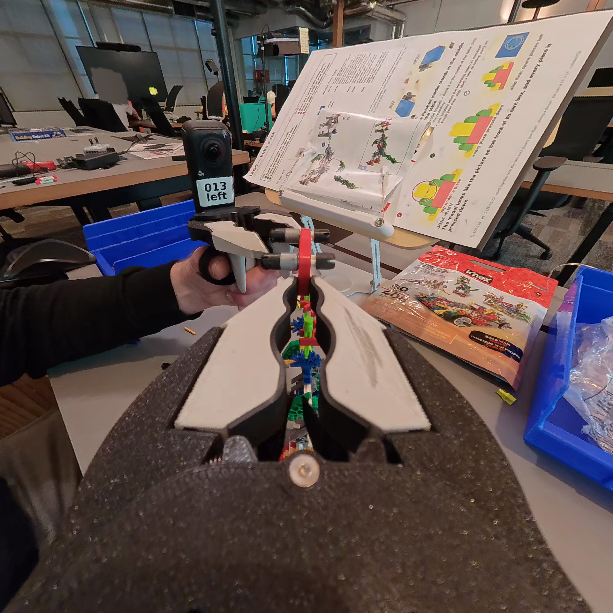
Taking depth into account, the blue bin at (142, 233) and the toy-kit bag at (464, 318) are 69.8 cm apart.
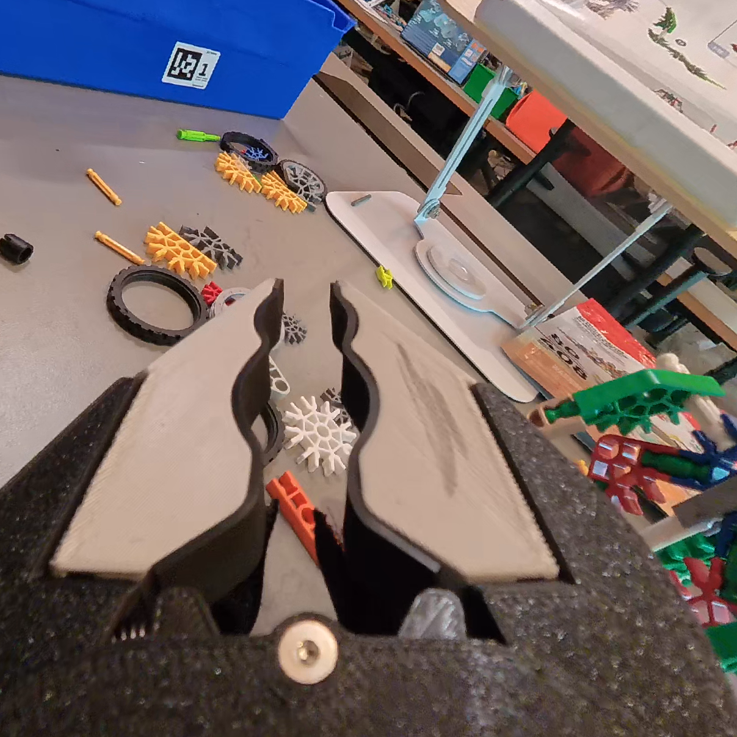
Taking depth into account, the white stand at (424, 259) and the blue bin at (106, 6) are 27.5 cm apart.
